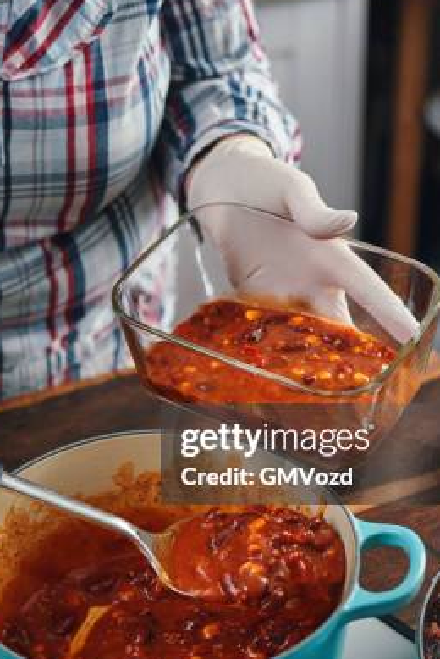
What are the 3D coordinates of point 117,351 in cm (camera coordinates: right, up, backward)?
(-13, -3, -154)

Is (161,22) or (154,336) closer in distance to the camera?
(154,336)

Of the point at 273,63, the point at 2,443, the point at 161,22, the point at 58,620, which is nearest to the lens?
the point at 58,620

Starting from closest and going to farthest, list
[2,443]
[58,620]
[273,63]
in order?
[58,620], [2,443], [273,63]

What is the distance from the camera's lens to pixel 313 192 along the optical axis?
1.23 meters

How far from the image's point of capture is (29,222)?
1375 mm

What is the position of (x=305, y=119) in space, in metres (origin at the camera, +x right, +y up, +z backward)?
(0.19, 0.46, -2.67)

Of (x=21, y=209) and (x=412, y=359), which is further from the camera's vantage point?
(x=21, y=209)

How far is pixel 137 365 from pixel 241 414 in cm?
13

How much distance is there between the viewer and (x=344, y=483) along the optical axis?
3.56ft

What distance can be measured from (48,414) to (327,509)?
15.9 inches

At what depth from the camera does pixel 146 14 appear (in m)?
1.36

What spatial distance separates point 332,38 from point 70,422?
5.25 feet

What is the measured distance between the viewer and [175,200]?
150 centimetres

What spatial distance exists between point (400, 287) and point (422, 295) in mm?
29

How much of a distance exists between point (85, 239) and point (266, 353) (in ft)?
1.50

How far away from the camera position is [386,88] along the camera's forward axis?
113 inches

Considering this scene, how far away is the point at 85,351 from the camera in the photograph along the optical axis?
1487 mm

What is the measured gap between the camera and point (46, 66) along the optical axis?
1.30 meters

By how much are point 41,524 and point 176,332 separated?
0.22 metres

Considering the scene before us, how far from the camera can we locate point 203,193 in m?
1.38

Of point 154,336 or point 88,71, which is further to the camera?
point 88,71

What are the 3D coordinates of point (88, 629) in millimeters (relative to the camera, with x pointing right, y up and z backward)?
(-94, -215, -900)
